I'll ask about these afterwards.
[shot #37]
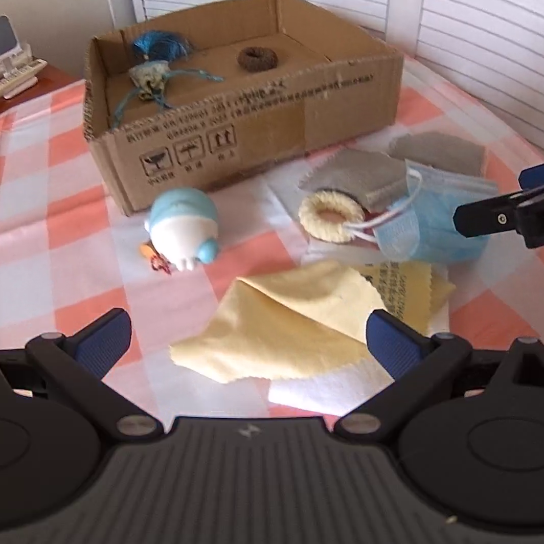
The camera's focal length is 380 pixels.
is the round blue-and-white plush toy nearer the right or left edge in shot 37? left
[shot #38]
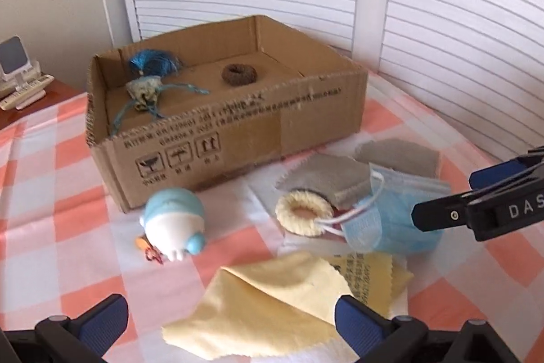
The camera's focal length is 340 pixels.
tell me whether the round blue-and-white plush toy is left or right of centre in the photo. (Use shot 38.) left
